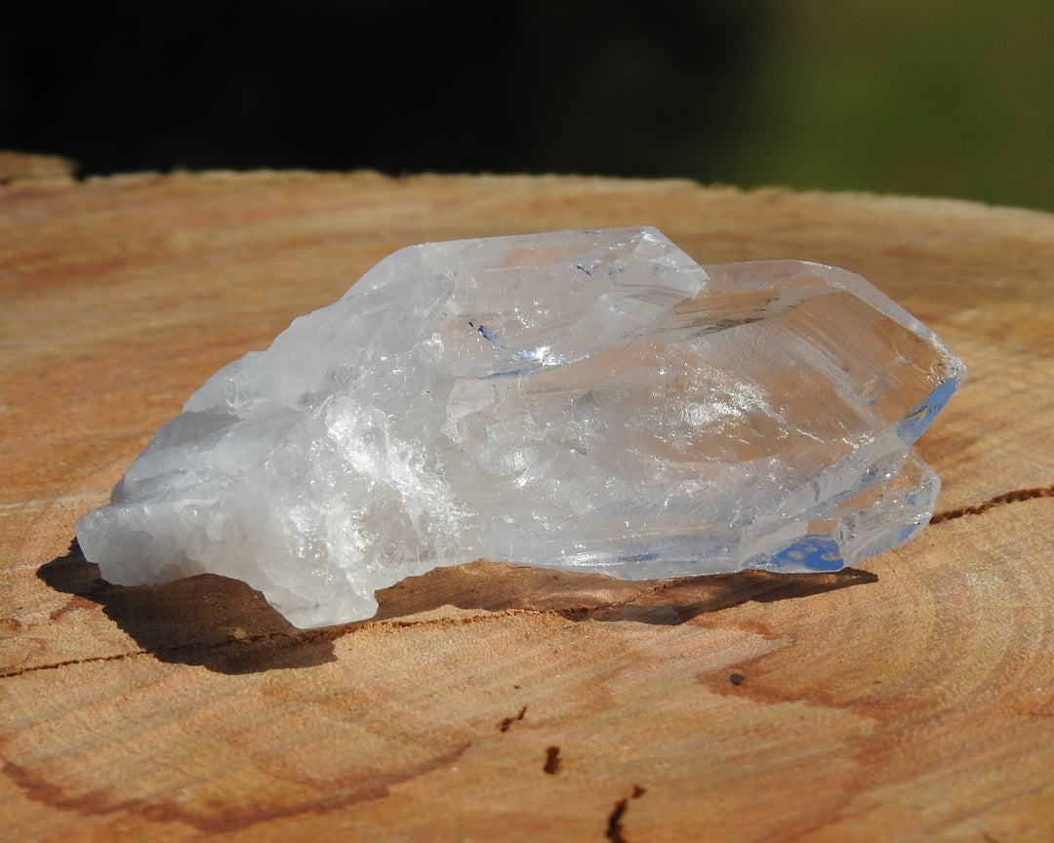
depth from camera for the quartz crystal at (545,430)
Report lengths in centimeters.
Roughly 15.1 centimeters.

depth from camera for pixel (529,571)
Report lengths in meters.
Roughly 0.153 meters.

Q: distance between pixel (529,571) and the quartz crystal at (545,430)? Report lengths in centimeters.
Roughly 1.1 centimeters.

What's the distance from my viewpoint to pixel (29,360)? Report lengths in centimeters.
Roughly 19.1 centimeters.

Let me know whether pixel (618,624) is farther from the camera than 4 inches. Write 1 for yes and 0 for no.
1

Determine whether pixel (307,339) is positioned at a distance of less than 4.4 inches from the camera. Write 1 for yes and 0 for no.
0

